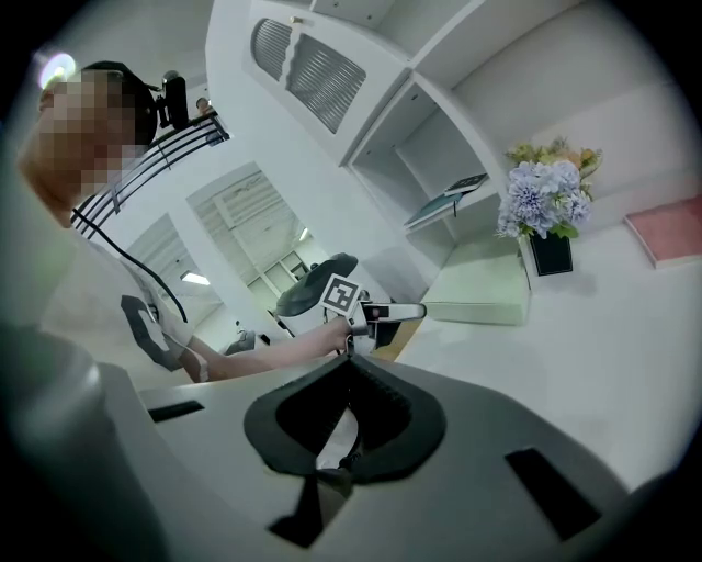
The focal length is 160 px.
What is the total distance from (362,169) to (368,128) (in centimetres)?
12.1

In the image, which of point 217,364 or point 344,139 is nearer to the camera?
point 217,364

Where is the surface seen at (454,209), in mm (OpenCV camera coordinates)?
(192, -125, 270)

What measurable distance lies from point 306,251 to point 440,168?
4.435m

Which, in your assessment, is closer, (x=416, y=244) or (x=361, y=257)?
(x=416, y=244)

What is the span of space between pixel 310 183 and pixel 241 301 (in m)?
1.045

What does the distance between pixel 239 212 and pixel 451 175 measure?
280.5 centimetres

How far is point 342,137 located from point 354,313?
1.316ft

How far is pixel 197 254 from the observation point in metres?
1.082

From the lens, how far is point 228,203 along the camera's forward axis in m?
1.863

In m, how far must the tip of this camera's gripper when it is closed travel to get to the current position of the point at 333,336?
0.204

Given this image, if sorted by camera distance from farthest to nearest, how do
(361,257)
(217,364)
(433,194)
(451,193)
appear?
(361,257), (433,194), (451,193), (217,364)

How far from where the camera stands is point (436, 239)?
0.500 metres

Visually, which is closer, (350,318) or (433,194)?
(350,318)

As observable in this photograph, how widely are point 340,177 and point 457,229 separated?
62.2cm

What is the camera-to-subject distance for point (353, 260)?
0.865 metres

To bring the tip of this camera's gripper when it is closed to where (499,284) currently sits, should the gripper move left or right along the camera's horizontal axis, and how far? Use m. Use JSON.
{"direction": "right", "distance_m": 0.312}

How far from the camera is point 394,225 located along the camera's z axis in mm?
436

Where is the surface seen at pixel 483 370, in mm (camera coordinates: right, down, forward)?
(236, 170, 229)

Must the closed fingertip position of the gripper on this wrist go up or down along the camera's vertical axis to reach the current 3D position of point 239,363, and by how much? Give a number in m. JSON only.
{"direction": "down", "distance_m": 0.130}

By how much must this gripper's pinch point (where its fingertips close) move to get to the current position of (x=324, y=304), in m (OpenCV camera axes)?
(-0.044, -0.001, 0.188)

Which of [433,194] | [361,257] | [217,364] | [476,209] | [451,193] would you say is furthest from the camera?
[361,257]

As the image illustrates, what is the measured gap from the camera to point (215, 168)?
3.837ft

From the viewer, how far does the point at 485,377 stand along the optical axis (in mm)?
216

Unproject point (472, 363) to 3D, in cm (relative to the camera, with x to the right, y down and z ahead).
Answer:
(22.9, 16.8, 25.5)

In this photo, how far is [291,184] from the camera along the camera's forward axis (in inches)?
46.25

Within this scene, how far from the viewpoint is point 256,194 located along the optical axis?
2.164 metres
